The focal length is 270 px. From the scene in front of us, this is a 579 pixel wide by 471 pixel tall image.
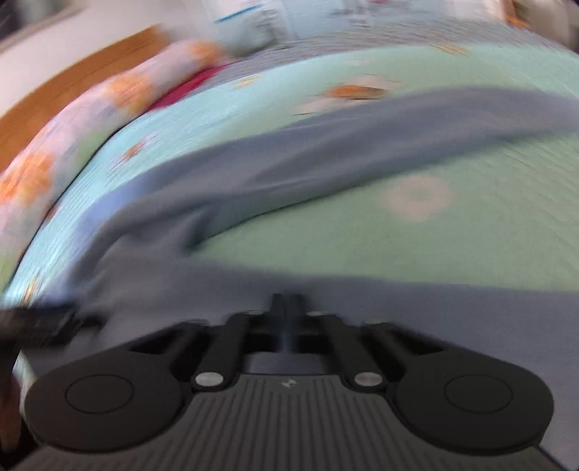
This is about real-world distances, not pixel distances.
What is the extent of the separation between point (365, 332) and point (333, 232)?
0.118 metres

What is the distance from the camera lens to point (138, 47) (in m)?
1.287

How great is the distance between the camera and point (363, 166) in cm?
22.0

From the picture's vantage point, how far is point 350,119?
10.09 inches

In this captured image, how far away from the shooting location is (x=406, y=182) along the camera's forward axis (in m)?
0.196

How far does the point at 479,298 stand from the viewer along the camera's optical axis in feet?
0.352

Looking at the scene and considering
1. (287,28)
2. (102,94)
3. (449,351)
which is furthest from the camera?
(287,28)

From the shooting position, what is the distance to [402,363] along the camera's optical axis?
0.062 metres

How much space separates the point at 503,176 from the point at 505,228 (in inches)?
2.12

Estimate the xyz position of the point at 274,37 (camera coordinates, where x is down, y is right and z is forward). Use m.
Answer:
(-1.703, -0.144, 1.846)

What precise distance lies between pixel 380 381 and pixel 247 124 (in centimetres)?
44.4

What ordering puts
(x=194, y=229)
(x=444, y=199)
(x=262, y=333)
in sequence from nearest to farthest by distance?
(x=262, y=333) < (x=444, y=199) < (x=194, y=229)

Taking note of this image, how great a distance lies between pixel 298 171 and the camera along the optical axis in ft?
0.727

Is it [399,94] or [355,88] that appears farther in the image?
[355,88]

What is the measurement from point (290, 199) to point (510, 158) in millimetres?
201

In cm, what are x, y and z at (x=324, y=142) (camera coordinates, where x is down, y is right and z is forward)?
(-8.6, 3.1, 23.5)

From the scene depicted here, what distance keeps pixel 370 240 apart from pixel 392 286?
1.95 inches

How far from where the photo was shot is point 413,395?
49 mm

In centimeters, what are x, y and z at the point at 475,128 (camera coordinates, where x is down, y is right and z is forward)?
(-10.3, 17.5, 19.7)

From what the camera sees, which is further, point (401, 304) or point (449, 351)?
point (401, 304)

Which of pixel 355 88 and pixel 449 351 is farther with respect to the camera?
pixel 355 88

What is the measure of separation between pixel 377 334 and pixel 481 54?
0.577 meters

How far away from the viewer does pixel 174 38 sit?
177.6cm
